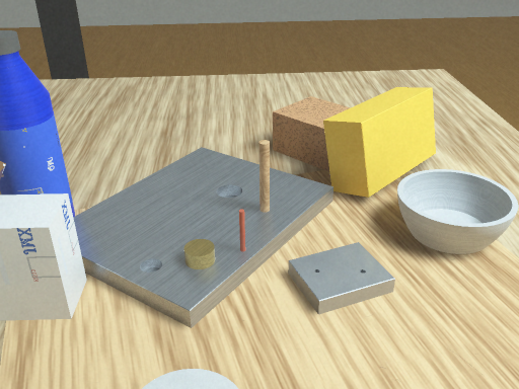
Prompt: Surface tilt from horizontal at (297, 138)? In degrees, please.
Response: 90

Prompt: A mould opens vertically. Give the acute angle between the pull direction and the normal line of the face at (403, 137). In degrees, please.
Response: 77

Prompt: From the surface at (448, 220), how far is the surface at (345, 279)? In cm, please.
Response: 14.9

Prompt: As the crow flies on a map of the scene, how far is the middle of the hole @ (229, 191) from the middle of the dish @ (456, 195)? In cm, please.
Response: 21.1

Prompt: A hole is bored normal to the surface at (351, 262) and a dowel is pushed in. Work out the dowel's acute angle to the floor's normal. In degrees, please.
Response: 0

